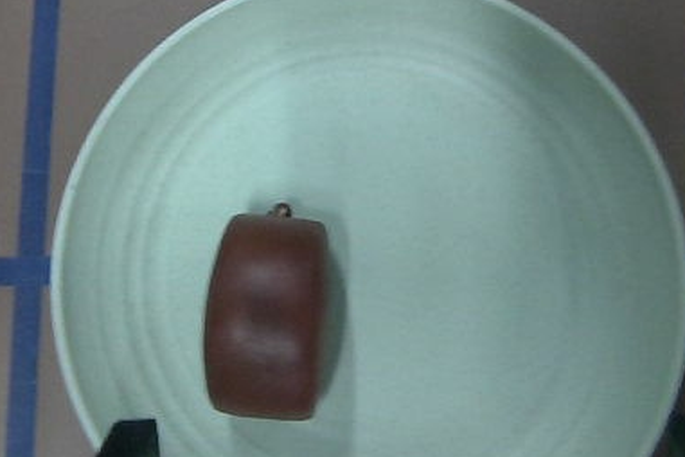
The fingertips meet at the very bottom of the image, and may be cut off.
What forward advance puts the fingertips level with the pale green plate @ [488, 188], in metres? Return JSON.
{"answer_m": 0.134}
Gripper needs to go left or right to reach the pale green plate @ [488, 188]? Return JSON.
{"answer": "right"}
